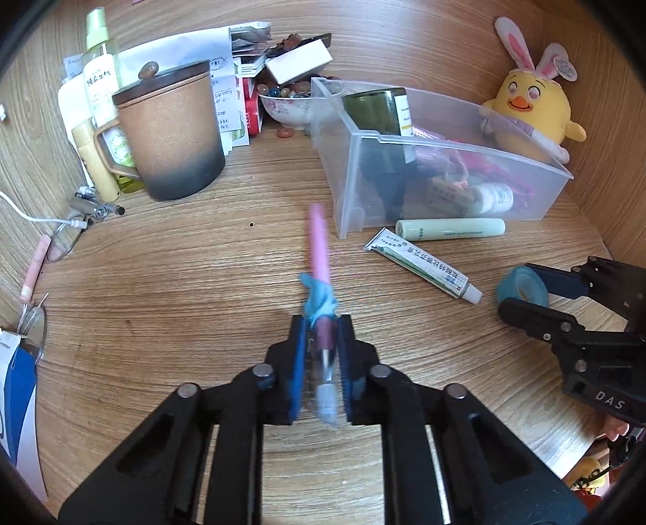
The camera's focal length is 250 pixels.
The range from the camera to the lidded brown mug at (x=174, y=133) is 15 centimetres.
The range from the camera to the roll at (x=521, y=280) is 13 centimetres.
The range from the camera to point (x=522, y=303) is 11 centimetres.
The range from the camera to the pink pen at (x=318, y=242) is 16 centimetres.
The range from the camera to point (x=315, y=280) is 14 centimetres.
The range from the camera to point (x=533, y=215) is 19 centimetres.
